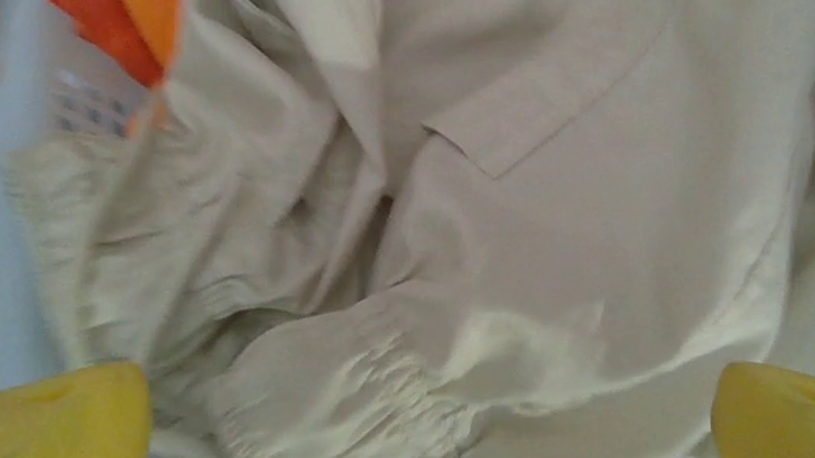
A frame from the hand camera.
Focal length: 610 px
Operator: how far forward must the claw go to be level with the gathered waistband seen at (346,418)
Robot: approx. 2.9 cm
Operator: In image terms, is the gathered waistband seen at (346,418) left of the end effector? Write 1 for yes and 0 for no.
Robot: 1
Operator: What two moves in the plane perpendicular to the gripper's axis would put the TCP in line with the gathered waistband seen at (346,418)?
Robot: left: 1.9 cm, down: 3.8 cm
